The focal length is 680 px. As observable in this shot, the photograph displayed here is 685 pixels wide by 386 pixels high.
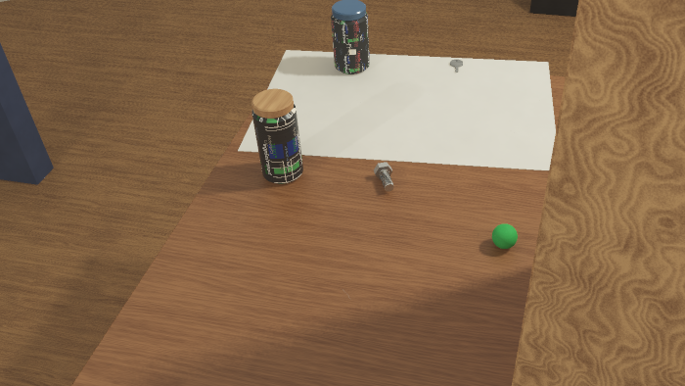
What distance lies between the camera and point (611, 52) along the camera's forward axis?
1.385 ft

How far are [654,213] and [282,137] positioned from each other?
63.6 cm

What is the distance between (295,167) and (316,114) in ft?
0.62

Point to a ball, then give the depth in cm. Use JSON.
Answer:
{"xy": [504, 236], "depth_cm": 91.8}

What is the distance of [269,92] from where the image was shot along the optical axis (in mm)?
1019

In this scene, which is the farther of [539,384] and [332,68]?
[332,68]

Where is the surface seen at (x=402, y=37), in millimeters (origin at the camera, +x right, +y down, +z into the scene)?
(251, -650, 2818)

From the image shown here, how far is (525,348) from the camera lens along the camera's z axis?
64.6 centimetres

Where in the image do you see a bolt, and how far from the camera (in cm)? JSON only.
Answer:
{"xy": [385, 175], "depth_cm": 104.6}

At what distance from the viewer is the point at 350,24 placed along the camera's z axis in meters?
1.24

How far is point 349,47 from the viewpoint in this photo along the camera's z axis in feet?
4.16

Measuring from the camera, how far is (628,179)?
46.5 cm

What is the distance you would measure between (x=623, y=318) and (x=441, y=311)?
346 millimetres

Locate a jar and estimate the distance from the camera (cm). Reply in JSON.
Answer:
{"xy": [277, 135], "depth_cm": 100.8}

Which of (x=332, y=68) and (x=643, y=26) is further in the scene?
(x=332, y=68)

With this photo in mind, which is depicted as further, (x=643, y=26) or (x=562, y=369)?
(x=562, y=369)

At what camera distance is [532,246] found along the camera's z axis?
941 mm

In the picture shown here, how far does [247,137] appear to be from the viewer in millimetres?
1175

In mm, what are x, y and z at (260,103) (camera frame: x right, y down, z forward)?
(-120, -131, 998)

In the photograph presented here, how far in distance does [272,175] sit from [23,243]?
1258mm
